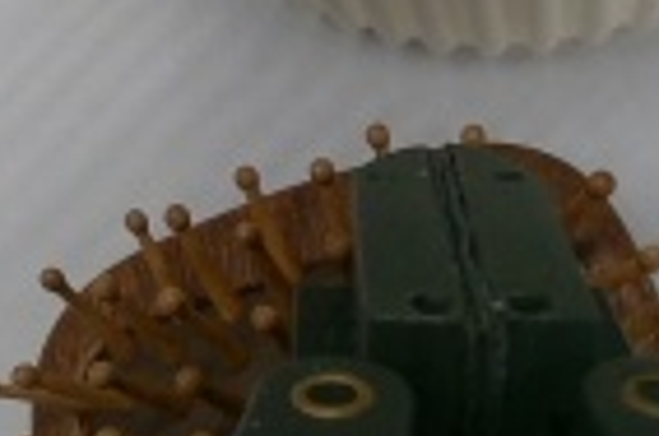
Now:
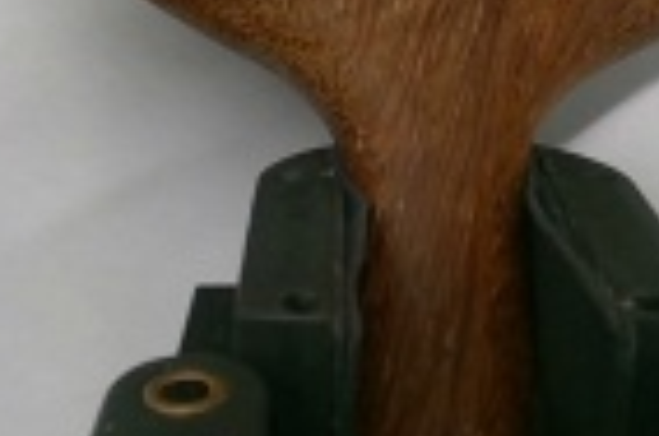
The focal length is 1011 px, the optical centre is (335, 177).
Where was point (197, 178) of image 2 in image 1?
out of view
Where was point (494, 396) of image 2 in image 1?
moved
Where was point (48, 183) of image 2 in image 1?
out of view
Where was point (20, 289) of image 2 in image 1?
out of view
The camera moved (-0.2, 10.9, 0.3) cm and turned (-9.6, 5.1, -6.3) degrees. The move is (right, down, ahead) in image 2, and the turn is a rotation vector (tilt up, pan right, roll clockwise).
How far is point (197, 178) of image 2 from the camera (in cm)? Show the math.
In image 1: out of view, so can't triangulate
Depth by eye ≈ 11.8 cm
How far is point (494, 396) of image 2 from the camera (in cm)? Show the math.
In image 1: it moved, so can't triangulate
Depth by eye ≈ 8.4 cm
